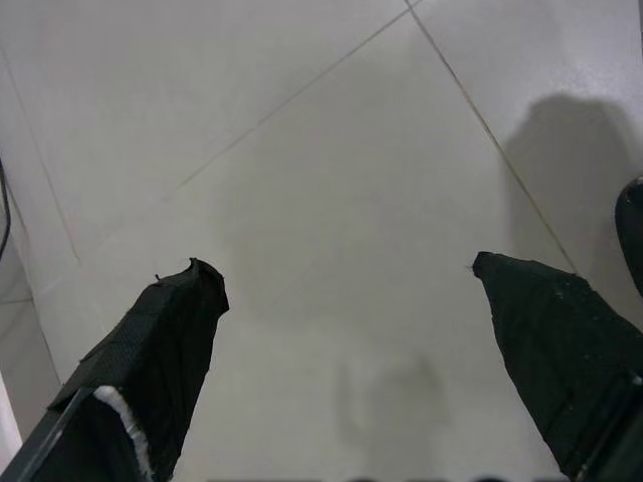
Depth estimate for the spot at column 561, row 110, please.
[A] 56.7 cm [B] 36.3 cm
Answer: B
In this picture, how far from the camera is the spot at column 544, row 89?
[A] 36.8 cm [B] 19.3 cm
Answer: A
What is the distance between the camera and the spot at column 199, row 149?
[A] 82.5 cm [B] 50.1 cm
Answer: B
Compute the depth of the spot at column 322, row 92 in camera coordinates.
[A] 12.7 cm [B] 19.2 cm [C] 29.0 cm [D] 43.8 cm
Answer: D
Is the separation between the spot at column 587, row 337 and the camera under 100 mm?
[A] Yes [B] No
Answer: A
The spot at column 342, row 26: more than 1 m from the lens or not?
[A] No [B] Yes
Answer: A
